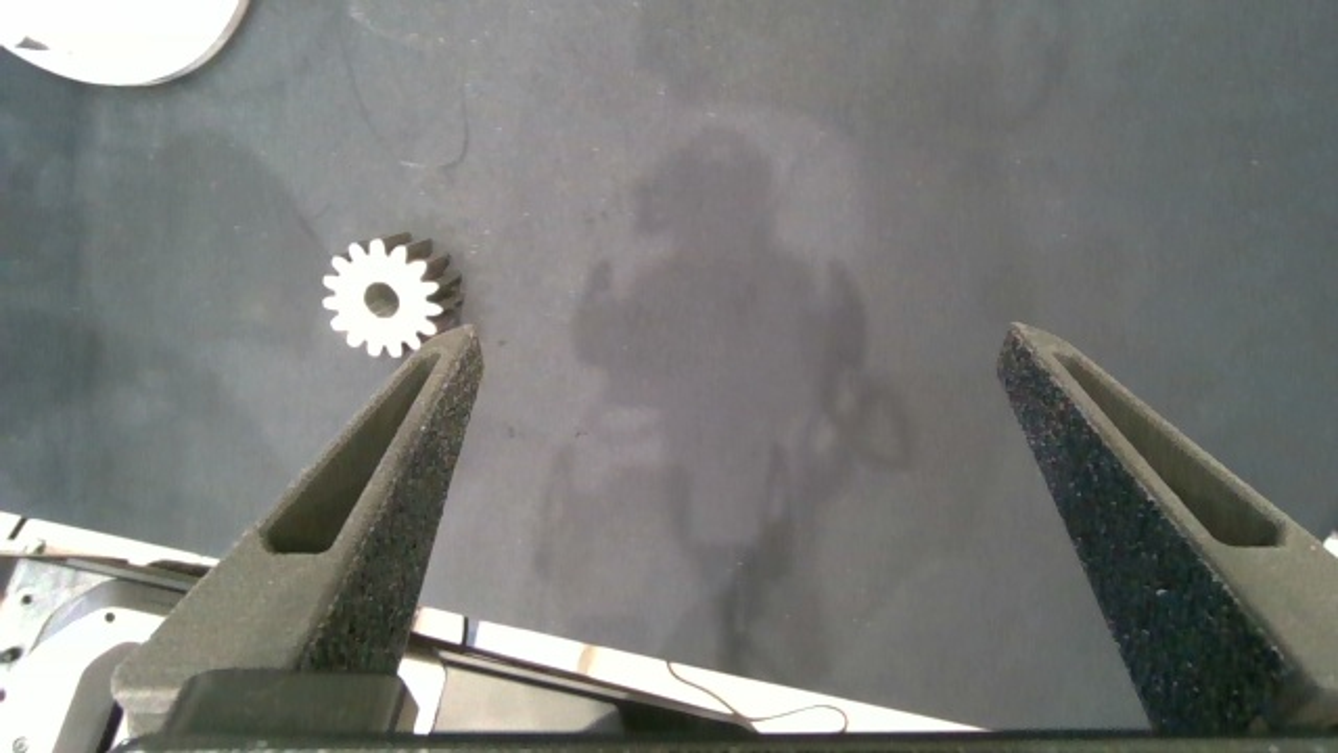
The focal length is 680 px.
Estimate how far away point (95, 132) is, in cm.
29.9
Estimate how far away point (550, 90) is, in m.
0.288
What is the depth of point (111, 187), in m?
0.306
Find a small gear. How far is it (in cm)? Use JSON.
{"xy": [398, 293], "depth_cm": 28.6}
